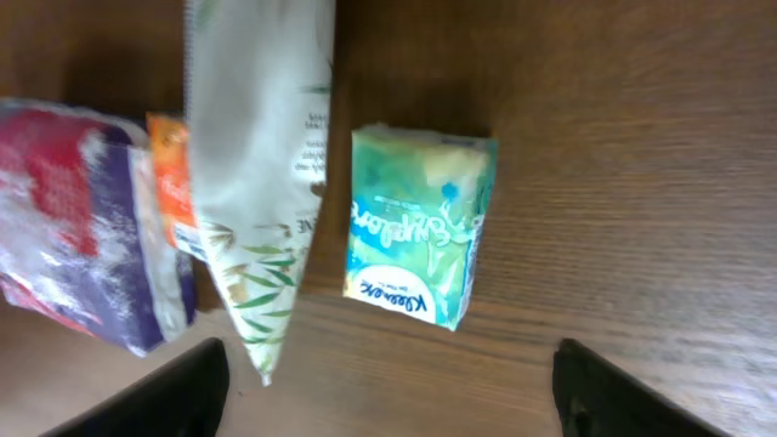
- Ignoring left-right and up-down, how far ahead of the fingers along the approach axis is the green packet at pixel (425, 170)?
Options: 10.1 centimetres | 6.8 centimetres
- 6.8 centimetres
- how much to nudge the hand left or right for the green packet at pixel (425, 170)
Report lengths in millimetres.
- right: 15 millimetres
